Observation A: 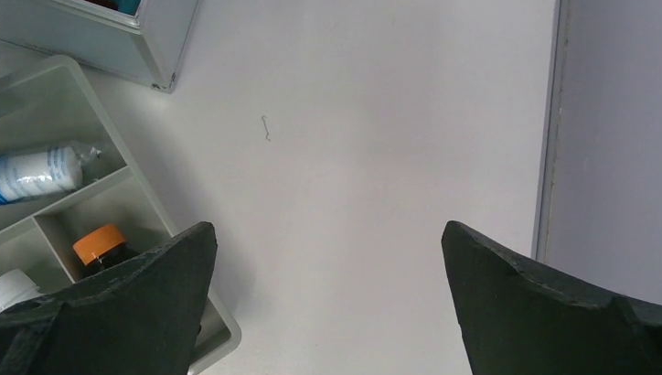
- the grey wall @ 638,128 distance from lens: 14 in
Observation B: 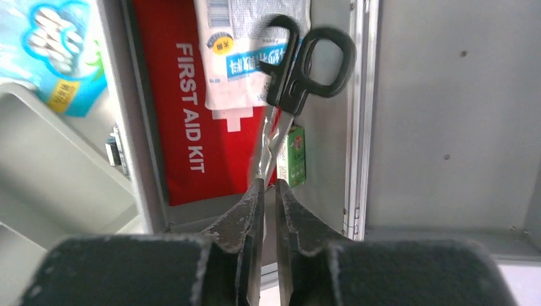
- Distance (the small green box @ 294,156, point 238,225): 8 in
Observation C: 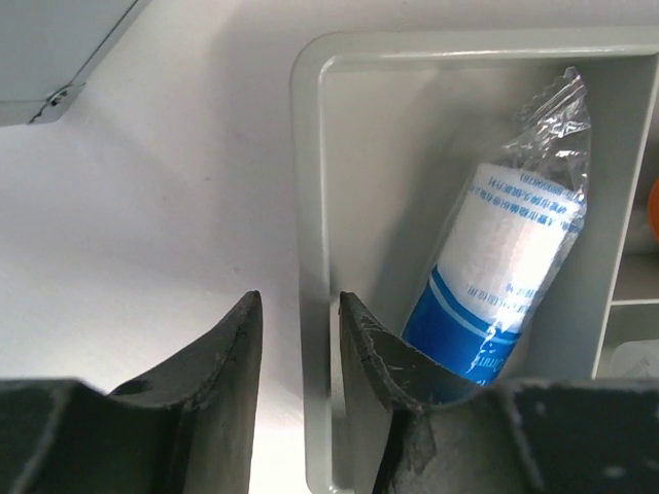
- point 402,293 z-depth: 6 in
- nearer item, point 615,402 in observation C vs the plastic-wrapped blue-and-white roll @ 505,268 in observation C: point 615,402 in observation C
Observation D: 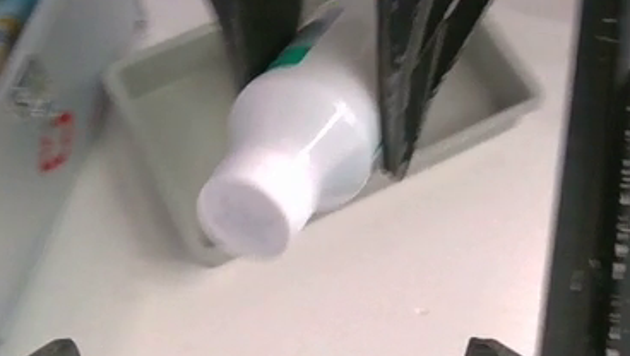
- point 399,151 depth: 9 in
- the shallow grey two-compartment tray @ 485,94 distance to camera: 20 in
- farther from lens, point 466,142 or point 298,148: point 466,142
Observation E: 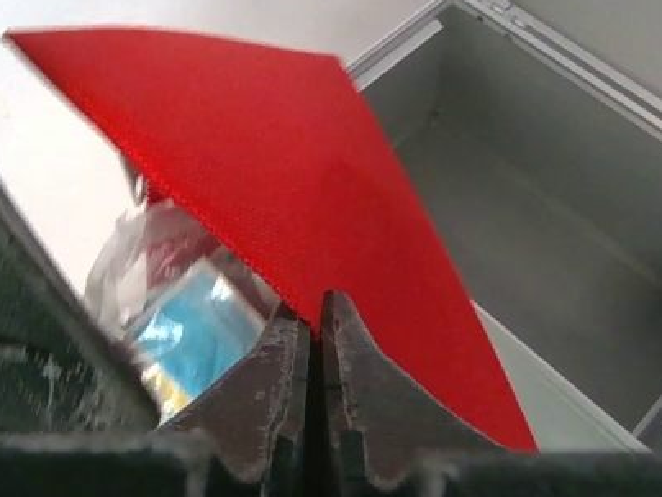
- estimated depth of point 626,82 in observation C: 5 in
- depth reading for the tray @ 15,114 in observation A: 11 in
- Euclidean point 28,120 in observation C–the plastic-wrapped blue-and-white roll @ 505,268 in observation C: 6 in
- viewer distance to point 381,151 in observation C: 6 in
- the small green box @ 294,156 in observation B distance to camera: 11 in
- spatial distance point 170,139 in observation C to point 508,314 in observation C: 5 in
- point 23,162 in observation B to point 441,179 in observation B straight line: 14 in
